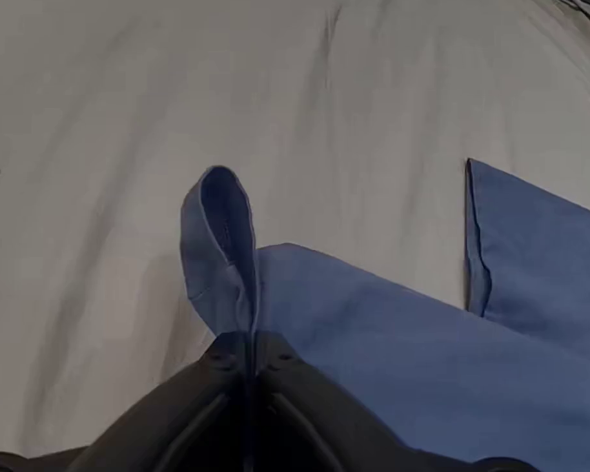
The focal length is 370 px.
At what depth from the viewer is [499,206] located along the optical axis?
10.13 inches

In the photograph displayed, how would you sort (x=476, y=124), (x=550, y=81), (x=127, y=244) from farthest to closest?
(x=550, y=81)
(x=476, y=124)
(x=127, y=244)

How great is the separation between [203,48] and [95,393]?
287 mm

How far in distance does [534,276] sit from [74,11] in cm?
50.4

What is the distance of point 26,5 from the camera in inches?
11.96

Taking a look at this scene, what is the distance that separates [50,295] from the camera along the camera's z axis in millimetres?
169

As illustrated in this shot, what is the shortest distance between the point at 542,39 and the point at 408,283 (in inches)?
22.48

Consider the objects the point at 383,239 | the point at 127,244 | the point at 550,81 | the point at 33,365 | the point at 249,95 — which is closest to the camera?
the point at 33,365

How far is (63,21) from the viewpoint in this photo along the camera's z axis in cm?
29.3

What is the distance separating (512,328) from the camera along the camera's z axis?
203 millimetres

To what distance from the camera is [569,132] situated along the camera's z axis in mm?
339

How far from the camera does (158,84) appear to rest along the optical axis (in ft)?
0.860

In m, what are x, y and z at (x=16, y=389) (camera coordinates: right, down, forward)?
(-0.136, 0.085, 0.142)

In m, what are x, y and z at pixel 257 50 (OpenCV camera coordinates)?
(-0.032, -0.168, 0.304)

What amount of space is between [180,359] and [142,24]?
12.61 inches

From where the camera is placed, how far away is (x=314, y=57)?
0.313 m

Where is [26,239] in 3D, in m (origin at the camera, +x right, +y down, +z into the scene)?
(-0.158, 0.008, 0.180)

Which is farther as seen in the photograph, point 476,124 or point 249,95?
point 476,124

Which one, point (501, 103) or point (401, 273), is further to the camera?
point (501, 103)

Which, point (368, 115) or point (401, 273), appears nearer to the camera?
point (401, 273)

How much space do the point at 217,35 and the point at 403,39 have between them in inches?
8.21

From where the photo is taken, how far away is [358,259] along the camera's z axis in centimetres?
21.6

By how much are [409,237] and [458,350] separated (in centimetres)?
7.7
